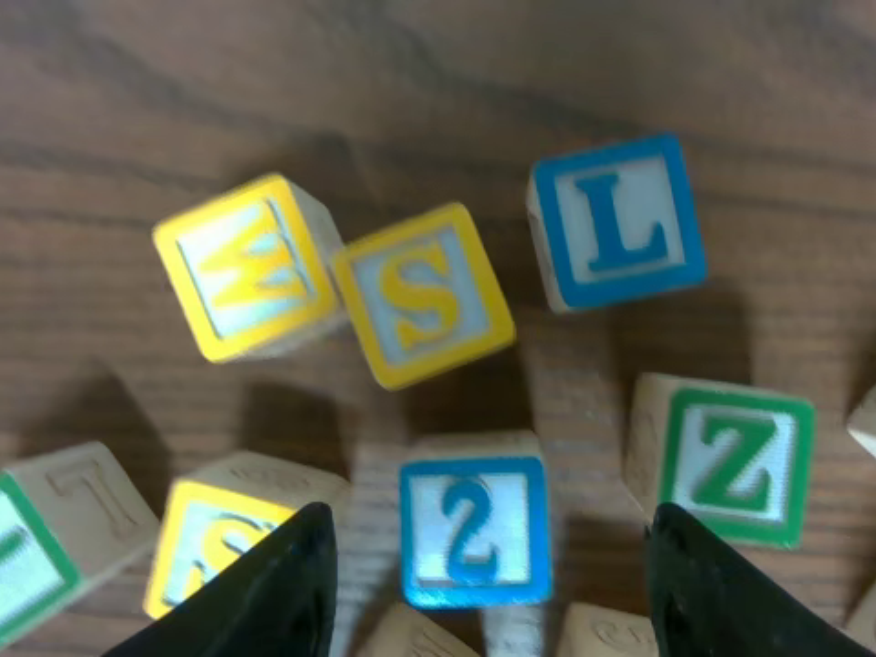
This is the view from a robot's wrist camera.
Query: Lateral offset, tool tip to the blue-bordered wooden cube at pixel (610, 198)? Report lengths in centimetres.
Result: 2.6 cm to the right
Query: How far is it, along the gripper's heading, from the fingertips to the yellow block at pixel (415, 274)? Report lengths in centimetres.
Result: 4.1 cm
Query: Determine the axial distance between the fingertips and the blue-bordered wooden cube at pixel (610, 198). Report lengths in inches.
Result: 1.9 in
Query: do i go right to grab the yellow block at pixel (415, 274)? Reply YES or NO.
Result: NO
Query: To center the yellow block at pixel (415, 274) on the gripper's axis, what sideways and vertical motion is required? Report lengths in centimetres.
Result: 1.3 cm to the left; 2.9 cm up
